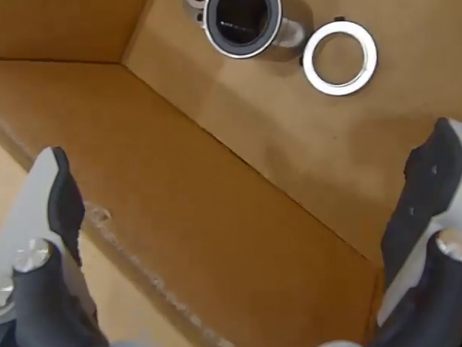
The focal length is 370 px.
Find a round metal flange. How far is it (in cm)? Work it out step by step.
Location: (339, 27)
Edge pixels: (312, 85), (367, 31)
Size in the image = √((367 - 312)² + (85 - 31)²) = 77 px
Actual size ≈ 5.2 cm
Depth = focal length · actual size / size in the image = 370 · 5.2 / 77 = 25.0 cm
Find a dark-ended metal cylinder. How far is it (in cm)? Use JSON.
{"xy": [250, 16], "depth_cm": 23.1}
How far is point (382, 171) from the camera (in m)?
0.26
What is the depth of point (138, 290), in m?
0.16
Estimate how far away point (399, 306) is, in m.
0.07
